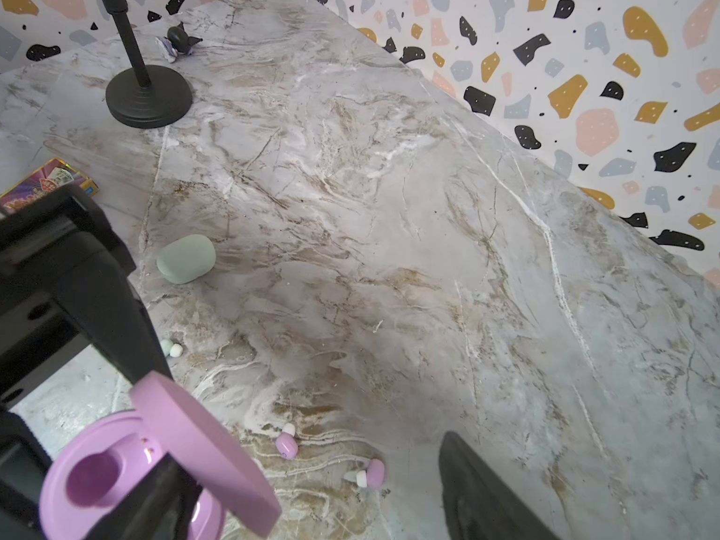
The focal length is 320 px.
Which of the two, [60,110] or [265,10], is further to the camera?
[265,10]

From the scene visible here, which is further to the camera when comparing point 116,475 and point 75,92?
point 75,92

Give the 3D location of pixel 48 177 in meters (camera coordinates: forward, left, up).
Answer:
(0.322, 0.362, 0.101)

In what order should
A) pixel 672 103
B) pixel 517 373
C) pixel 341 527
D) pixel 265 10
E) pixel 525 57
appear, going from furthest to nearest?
pixel 265 10 > pixel 525 57 > pixel 672 103 > pixel 517 373 > pixel 341 527

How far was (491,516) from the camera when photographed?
0.071m

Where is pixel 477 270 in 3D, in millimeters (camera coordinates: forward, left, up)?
(421, -145, 0)

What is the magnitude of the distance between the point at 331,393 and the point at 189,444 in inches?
9.85

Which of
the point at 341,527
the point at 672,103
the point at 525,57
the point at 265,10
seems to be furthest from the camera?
the point at 265,10

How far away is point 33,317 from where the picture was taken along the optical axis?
3.66 inches

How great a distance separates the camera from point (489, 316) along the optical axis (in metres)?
0.395

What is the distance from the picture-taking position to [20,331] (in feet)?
0.300

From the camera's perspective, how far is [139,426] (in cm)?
9.4

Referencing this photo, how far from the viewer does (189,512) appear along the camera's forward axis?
0.262ft

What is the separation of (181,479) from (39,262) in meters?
0.078

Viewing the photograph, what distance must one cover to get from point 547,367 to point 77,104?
687mm

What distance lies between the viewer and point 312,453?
0.940 feet

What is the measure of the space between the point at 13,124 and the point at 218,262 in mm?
344

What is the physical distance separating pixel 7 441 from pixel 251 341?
0.715 ft

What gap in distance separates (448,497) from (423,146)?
483mm

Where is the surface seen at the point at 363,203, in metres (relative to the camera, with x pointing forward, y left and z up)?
(0.430, -0.003, 0.085)

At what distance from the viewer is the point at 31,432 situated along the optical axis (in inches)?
4.51

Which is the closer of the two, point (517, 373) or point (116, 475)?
point (116, 475)

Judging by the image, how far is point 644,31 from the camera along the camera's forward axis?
423 millimetres
